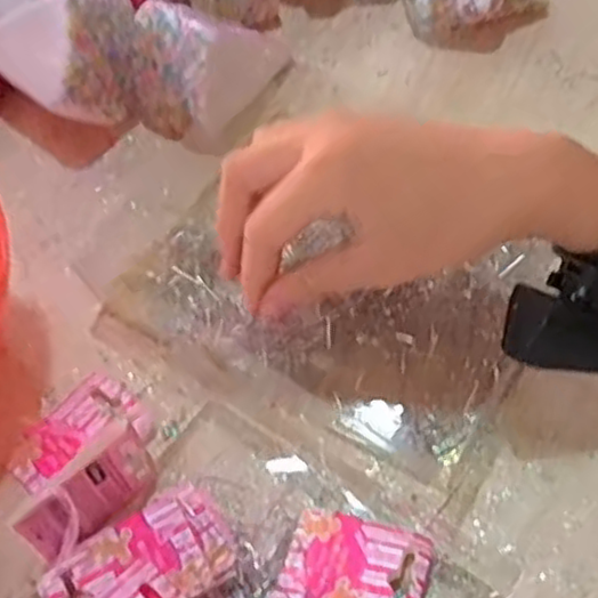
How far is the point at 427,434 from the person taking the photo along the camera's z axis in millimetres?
346

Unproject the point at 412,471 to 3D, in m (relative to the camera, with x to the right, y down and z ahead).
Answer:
(0.051, 0.077, 0.338)

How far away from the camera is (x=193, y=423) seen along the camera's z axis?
366mm

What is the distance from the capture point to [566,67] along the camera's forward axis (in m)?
0.472

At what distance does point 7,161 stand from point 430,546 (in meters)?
0.327

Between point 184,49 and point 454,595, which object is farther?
point 184,49

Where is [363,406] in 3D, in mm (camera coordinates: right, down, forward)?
(31, 50, 358)

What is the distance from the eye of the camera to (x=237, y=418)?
0.366 m

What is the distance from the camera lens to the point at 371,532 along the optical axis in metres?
0.316

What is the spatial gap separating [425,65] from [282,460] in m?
0.271

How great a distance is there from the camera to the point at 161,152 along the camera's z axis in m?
0.468

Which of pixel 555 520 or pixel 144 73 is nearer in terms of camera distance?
pixel 555 520

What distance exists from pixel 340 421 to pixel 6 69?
27.5cm

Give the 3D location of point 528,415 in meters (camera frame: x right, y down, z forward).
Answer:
(0.106, 0.054, 0.346)

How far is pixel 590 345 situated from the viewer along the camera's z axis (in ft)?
0.982

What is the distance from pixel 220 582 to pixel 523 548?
0.410 feet

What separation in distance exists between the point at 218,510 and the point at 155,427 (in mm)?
57

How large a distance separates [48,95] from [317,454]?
0.244 meters

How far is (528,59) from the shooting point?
48.3cm

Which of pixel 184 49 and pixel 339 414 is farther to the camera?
pixel 184 49

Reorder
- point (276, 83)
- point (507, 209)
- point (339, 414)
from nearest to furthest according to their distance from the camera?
point (507, 209), point (339, 414), point (276, 83)

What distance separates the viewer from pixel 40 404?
377 mm

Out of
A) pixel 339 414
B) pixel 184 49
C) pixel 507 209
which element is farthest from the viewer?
pixel 184 49
